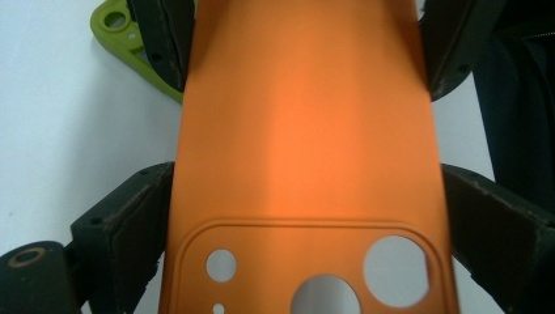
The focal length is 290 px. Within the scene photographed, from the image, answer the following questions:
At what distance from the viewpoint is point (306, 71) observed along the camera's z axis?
8.8 cm

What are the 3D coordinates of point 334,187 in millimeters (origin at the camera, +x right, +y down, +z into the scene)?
(16, 8, 78)

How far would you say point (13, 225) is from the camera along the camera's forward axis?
144 mm

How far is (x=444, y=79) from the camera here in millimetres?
78

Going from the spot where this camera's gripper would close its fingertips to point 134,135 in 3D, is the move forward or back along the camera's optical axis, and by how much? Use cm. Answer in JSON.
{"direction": "forward", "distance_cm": 4.6}

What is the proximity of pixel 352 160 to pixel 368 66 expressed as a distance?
0.102ft

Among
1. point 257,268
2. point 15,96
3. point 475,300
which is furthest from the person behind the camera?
point 15,96

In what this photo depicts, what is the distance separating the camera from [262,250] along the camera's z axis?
72mm

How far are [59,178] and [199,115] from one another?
118 millimetres

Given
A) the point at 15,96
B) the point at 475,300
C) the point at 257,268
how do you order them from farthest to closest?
the point at 15,96 → the point at 475,300 → the point at 257,268

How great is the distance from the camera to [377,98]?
85mm

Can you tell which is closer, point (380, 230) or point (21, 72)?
point (380, 230)

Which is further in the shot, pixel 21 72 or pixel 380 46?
pixel 21 72

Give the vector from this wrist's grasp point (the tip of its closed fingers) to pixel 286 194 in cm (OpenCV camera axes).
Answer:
(-0.7, 0.3, -3.7)

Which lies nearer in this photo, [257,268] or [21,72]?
[257,268]

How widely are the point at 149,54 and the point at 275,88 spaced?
1.46 inches

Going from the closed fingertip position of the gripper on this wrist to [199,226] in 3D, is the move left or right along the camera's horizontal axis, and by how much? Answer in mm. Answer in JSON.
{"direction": "left", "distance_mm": 29}

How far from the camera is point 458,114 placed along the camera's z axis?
0.171m

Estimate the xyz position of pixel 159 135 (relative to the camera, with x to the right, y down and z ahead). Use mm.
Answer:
(-67, -12, 160)

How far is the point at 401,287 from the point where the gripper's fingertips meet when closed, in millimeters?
83

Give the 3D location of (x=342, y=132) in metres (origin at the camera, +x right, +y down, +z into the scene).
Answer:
(0.019, -0.007, 0.082)

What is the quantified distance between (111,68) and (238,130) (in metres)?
0.134

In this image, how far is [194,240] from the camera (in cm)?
7.2

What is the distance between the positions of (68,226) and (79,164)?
33 millimetres

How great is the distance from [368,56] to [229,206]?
0.062m

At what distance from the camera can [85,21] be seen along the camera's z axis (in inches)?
7.09

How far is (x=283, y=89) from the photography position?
8.6cm
